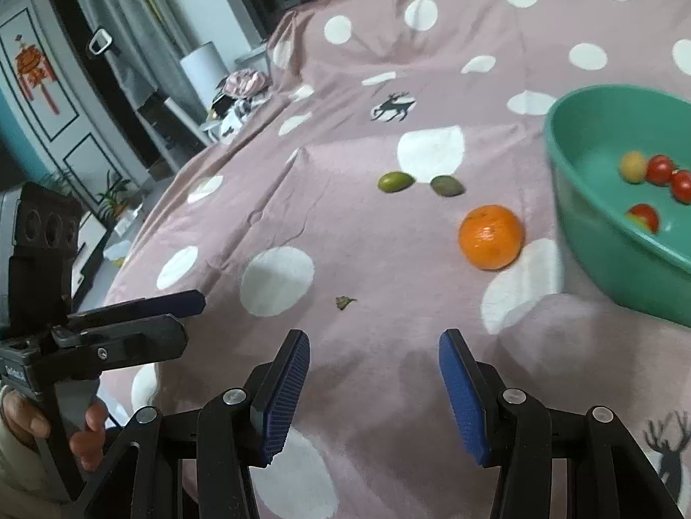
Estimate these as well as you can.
Quick one: is the orange at (492, 234) under 2 centimeters wide? Write 1 for yes and 0 for no.
0
The orange at (492, 234) is how far from the camera in cm? Round it.
The orange at (492, 234) appears at a camera distance of 18 centimeters.
Report the point-to-point distance between the green bowl at (625, 117) and the orange at (492, 234). I need it in cm. Round it.
Measured in 3D, the distance from the green bowl at (625, 117) to the orange at (492, 234) is 18 centimeters.
